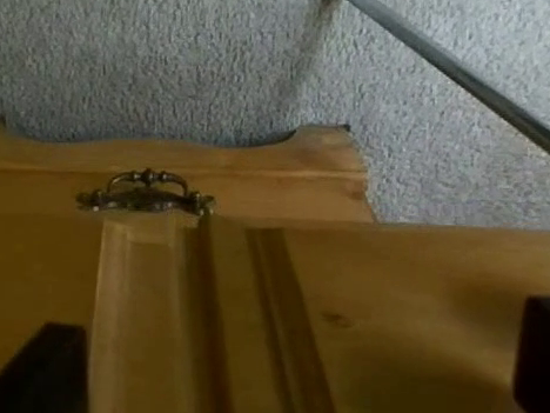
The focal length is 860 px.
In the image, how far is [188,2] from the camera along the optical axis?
75.7 cm

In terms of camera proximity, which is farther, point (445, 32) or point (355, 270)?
point (445, 32)

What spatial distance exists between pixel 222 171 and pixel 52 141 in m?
0.183

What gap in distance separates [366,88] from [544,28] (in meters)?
0.162

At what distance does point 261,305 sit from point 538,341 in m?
0.059

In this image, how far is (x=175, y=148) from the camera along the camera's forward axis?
30.60 inches

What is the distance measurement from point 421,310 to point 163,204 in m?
0.461

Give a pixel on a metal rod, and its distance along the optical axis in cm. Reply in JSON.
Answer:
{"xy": [503, 104], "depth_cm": 61.6}

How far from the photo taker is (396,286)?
0.205 metres

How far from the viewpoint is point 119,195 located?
2.123 feet

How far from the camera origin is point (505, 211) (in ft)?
2.959

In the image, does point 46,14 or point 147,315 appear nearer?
point 147,315

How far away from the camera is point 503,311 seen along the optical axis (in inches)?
7.96

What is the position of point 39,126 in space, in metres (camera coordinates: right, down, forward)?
(-0.222, -0.076, 0.790)

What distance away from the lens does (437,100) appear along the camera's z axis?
32.94 inches

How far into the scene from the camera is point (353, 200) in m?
0.705

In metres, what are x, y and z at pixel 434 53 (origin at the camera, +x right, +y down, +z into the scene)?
(0.116, -0.115, 0.679)

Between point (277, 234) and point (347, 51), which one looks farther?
point (347, 51)
